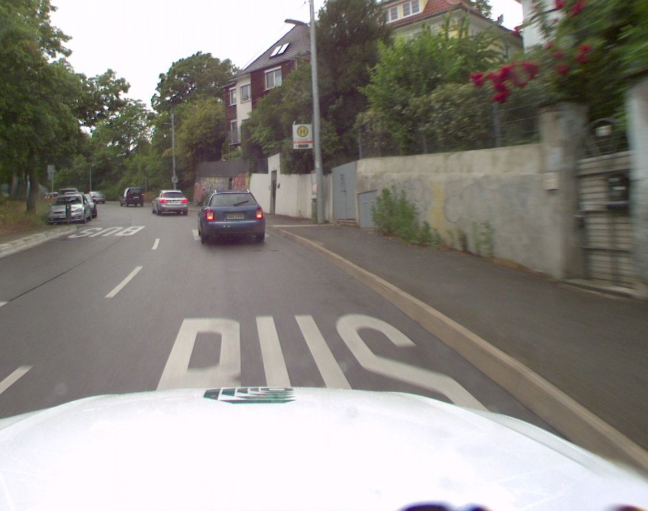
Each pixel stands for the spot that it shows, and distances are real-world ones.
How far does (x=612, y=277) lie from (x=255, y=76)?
38.5m

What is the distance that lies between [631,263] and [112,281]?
23.5ft

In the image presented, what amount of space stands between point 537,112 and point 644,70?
1.98 meters

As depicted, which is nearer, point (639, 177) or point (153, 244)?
point (639, 177)

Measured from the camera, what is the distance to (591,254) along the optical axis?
7.88 meters

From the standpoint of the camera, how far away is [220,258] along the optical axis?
1141 centimetres

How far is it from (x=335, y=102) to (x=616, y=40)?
1311cm

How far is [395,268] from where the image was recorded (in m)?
8.93

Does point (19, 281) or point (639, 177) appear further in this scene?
point (19, 281)

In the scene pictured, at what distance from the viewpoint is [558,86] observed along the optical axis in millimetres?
8550

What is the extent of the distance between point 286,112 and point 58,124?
9.64 m

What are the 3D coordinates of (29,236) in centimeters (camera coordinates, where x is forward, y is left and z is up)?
(1626, 936, 54)

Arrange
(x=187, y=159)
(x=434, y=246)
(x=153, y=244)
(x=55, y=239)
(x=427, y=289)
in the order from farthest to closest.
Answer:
1. (x=187, y=159)
2. (x=55, y=239)
3. (x=153, y=244)
4. (x=434, y=246)
5. (x=427, y=289)

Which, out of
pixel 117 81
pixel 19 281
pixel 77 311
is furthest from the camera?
pixel 117 81

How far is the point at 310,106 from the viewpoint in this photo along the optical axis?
20.2 meters

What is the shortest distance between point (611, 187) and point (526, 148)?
5.87ft

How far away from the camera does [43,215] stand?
1017 inches

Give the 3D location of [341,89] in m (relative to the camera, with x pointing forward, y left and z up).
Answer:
(19.74, -0.54, 6.01)

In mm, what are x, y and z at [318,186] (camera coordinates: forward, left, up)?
(20110, 340, 2516)

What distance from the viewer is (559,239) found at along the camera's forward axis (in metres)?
8.01

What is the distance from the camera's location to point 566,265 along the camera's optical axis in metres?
8.00

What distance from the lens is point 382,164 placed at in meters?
15.3

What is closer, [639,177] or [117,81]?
[639,177]
